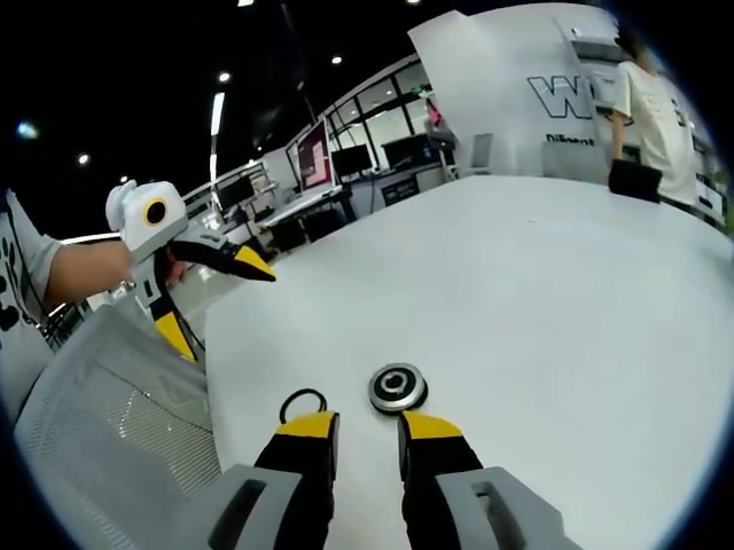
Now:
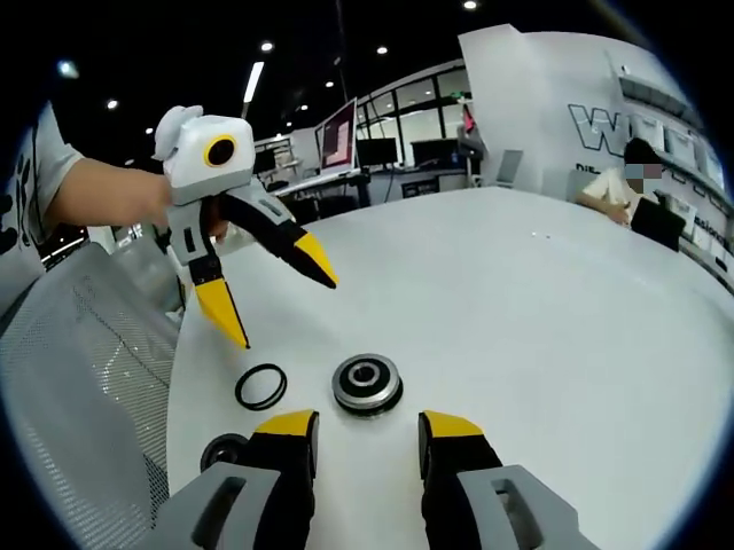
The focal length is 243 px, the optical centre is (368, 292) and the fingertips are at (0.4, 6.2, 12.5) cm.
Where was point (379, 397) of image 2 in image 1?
[408, 399]
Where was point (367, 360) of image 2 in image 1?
[395, 369]
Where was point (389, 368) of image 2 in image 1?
[414, 373]
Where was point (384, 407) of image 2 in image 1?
[414, 407]
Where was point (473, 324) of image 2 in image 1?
[476, 319]
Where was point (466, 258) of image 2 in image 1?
[459, 256]
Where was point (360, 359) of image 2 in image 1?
[389, 369]
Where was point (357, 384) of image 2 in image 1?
[389, 390]
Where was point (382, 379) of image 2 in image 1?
[410, 384]
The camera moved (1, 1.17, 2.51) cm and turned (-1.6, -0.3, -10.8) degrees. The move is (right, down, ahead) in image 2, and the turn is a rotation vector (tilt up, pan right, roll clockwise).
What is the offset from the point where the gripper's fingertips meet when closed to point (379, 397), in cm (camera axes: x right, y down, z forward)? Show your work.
Match in image 1: (408, 399)
Lens distortion: too large to triangulate
Depth by eye ~ 13.0 cm
Right of the camera ~ 0.6 cm
Down from the camera ~ 6.0 cm
From the fingertips = (right, down, depth) - fingertips = (0.6, 6.0, 13.0) - (0.4, 6.2, 12.5) = (0.2, -0.2, 0.5) cm
Would the fingertips close on that exact spot? yes
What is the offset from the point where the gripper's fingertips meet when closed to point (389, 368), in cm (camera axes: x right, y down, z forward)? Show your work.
Match in image 1: (414, 373)
Lens distortion: too large to triangulate
Depth by eye ~ 14.7 cm
Right of the camera = (x - centre x) * depth / focal length = (389 - 368) * 14.7 / 243 = 1.3 cm
Down from the camera = (y - centre y) * depth / focal length = (368 - 292) * 14.7 / 243 = 4.6 cm
From the fingertips = (right, down, depth) - fingertips = (1.3, 4.6, 14.7) - (0.4, 6.2, 12.5) = (0.9, -1.6, 2.2) cm
Would the fingertips close on that exact spot? no
